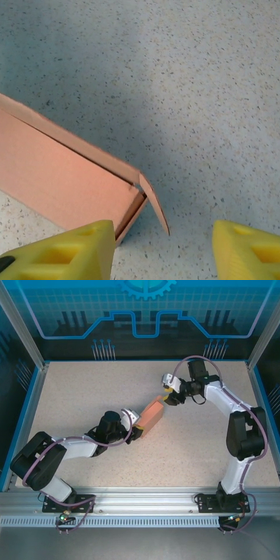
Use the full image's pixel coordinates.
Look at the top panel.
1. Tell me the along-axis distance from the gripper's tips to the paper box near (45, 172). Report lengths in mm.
Approximately 44 millimeters.
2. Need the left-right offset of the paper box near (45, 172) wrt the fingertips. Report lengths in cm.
It's 6.7 centimeters left.
